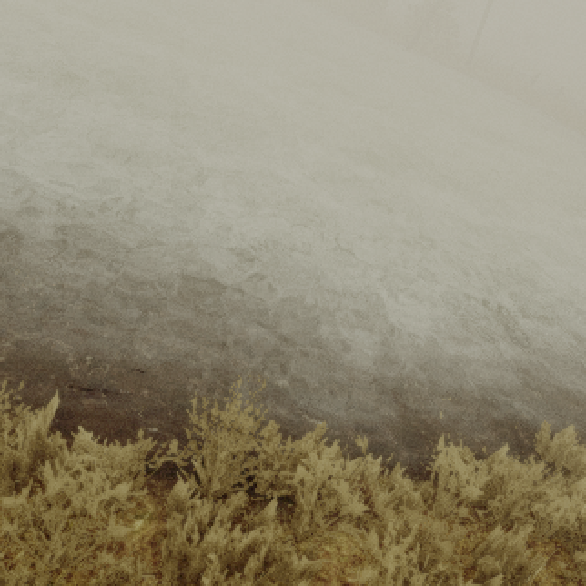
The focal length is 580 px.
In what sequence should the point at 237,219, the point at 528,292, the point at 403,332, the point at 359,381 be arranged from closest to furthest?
the point at 359,381
the point at 403,332
the point at 237,219
the point at 528,292

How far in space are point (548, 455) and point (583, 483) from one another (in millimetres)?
723

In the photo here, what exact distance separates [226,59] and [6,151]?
30.9 ft

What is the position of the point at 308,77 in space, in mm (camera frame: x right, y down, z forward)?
(537, -6043, 16460)

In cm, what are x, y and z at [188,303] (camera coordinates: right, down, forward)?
(-84, 8, 517)

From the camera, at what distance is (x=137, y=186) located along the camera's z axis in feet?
23.1

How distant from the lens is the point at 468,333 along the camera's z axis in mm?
6023

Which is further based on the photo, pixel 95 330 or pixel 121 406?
pixel 95 330

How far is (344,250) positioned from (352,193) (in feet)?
7.40

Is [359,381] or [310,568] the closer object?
[310,568]

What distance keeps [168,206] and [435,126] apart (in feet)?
37.7

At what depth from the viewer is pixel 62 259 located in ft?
17.3

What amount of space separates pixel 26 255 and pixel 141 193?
196cm

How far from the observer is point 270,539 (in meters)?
2.92

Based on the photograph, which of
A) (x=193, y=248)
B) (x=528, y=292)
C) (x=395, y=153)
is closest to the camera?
(x=193, y=248)

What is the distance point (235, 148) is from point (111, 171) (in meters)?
2.58

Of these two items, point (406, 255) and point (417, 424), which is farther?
point (406, 255)

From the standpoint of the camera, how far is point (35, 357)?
4150 mm

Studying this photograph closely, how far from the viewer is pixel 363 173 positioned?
10.2 metres

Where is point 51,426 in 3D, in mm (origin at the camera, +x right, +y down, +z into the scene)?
(-1343, 769, 3674)

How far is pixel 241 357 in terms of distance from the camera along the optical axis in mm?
4690
